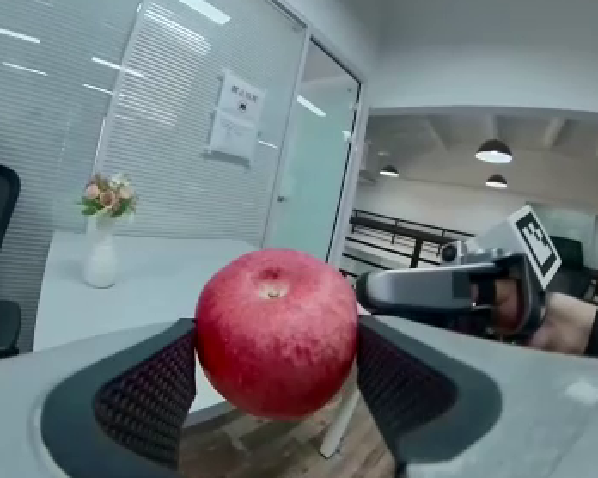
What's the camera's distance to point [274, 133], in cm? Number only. 163.2
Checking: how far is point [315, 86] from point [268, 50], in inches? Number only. 21.7
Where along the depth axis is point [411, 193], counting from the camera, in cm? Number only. 502.0
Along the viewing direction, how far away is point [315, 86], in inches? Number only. 73.1
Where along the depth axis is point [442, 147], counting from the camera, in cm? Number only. 472.1
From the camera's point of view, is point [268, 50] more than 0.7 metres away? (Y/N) Y.
